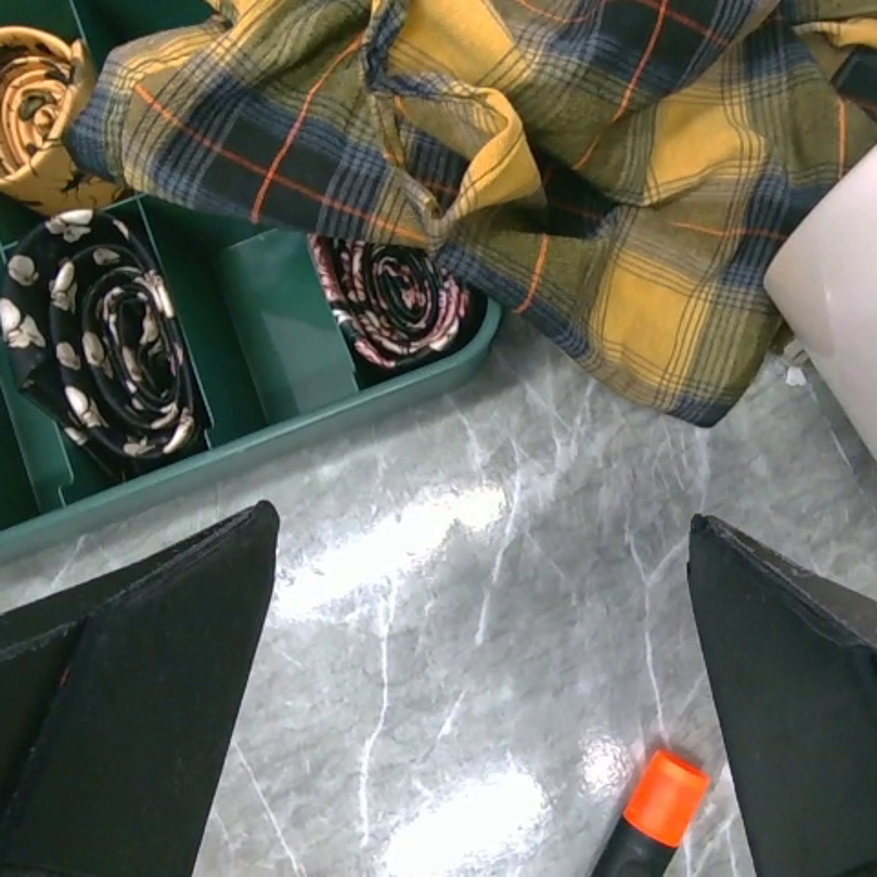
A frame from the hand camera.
Given the dark green divided tray near (13, 492) and the yellow-and-black plaid cloth near (607, 163), the closer one to the gripper is the yellow-and-black plaid cloth.
For the fingers to line up with the orange cap near (664, 804), the hand should shift 7.3 cm right.
